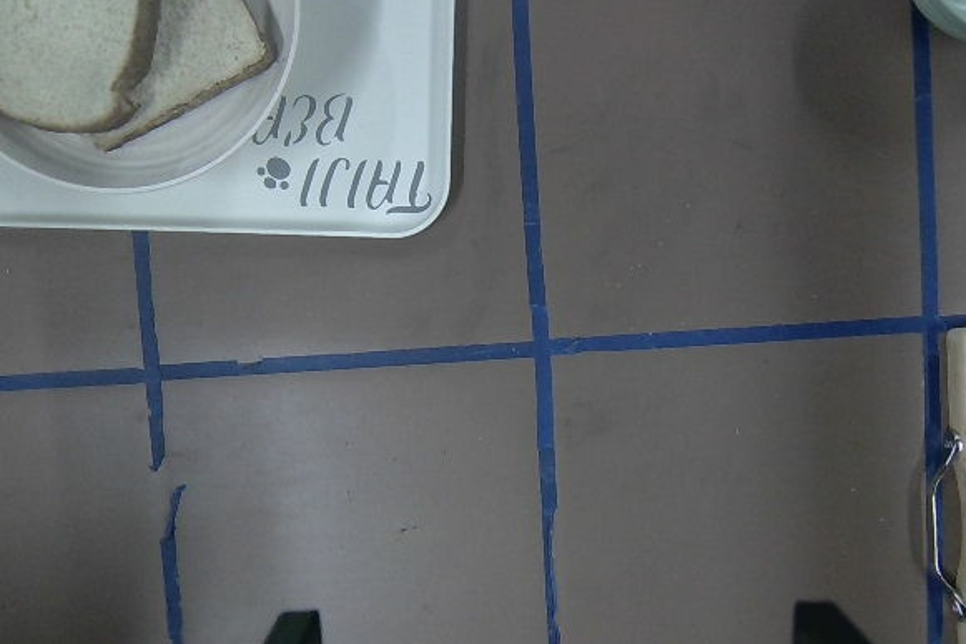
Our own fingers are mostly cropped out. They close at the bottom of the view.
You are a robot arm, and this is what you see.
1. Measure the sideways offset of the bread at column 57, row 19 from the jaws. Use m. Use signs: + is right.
-0.26
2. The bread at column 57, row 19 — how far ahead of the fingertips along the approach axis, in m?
0.30
